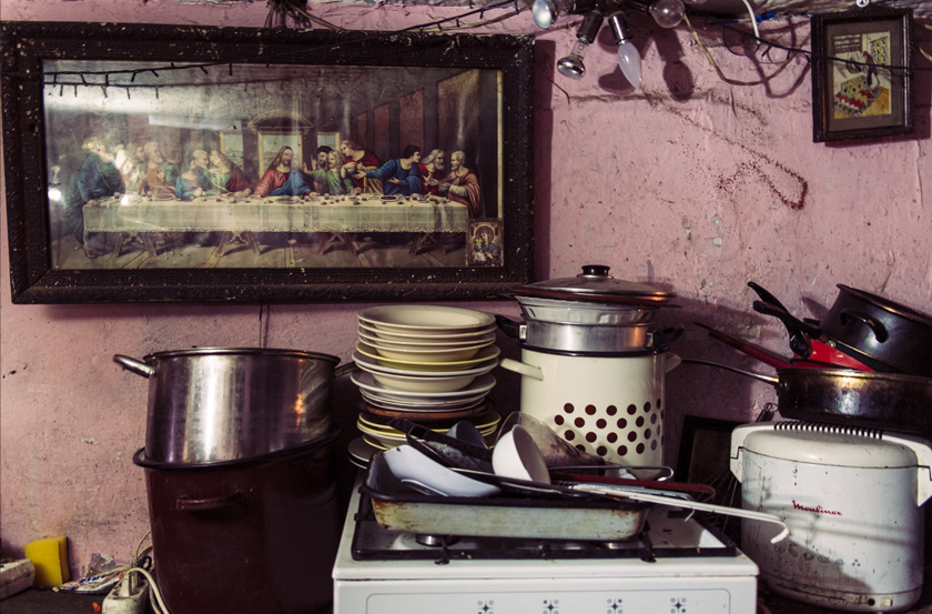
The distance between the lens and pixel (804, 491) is 1.30 m.
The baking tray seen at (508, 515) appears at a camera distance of 1.10 m.
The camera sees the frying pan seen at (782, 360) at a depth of 1.53 m.
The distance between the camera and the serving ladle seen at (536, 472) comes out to 1.16 m.
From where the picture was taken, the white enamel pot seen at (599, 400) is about 1.33 m away.
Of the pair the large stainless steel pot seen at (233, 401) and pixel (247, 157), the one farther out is pixel (247, 157).
